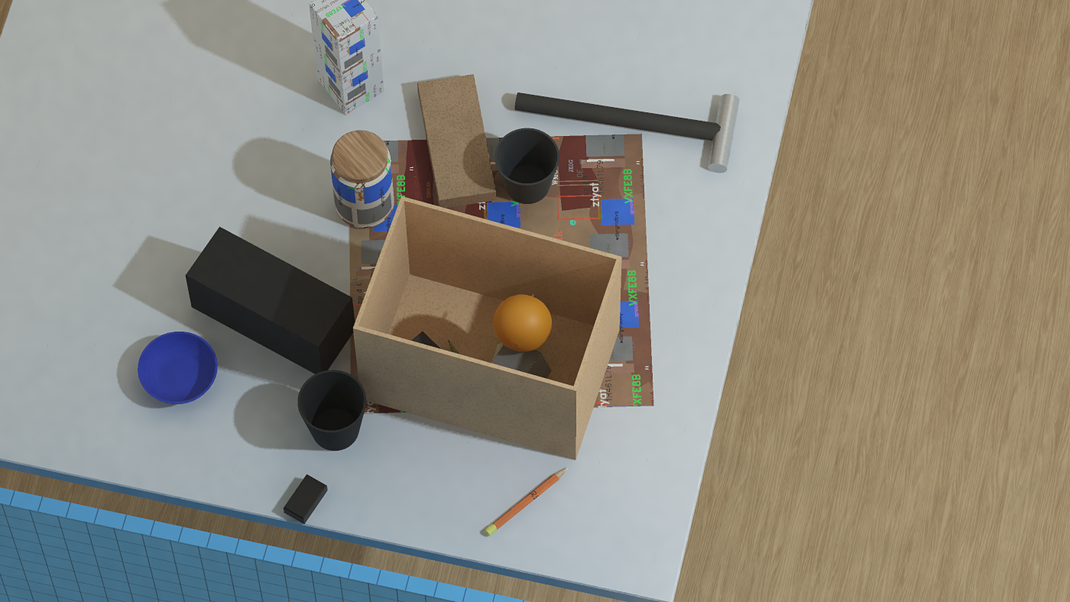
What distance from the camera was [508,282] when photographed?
5233 mm

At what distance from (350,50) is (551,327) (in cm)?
48.8

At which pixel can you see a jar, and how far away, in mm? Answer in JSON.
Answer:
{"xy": [361, 179], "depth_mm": 5212}

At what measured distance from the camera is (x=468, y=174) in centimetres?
534.5

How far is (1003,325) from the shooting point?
619.0 cm

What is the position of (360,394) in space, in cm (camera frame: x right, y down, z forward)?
(-22.9, 12.3, 514.9)

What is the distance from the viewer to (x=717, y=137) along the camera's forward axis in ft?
17.626

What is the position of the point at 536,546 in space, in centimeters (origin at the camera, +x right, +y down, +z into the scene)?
(0.2, 32.2, 513.6)

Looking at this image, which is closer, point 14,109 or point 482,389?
point 482,389

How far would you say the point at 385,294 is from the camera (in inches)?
203.35

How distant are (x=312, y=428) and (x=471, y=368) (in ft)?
0.785

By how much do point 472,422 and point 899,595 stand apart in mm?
1071

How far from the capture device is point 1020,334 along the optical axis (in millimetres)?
6183

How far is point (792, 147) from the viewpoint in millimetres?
6332

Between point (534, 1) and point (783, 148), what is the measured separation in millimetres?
943

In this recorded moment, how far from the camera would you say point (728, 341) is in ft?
17.271
